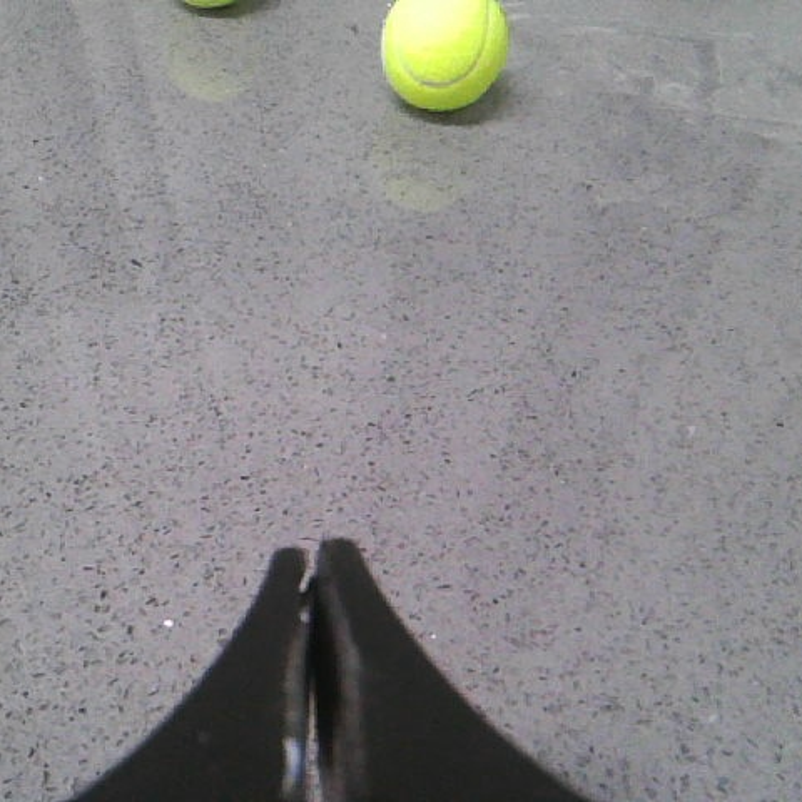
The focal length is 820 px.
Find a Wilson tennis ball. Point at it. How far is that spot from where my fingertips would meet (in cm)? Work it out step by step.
Where the fingertips would meet: at (334, 607), depth ≈ 11.7 cm
Wilson tennis ball: at (443, 45), depth ≈ 42.4 cm
Ahead = object depth - fingertip depth = 42.4 - 11.7 = 30.7 cm
Right of the fingertips ≈ 6.4 cm
Down from the fingertips ≈ -20.4 cm
Total distance = √(ahead² + right² + down²) = √(30.7² + 6.4² + (-20.4)²) = 37.4 cm
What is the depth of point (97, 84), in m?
0.46
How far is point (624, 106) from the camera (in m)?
0.48
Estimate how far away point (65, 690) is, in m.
0.23
